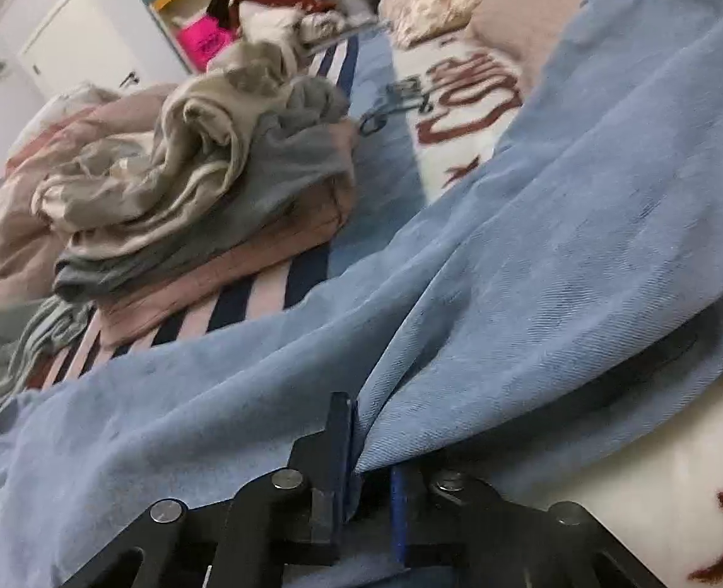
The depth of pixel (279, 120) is 0.213 meters.
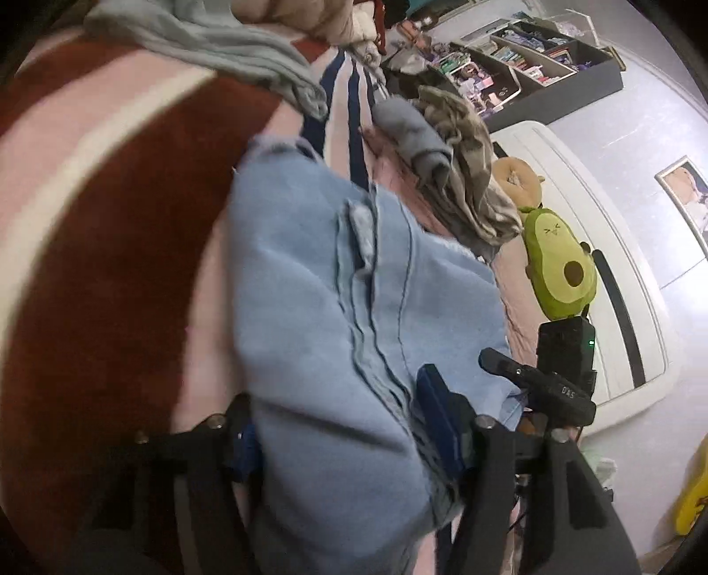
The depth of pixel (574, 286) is 0.642 meters.
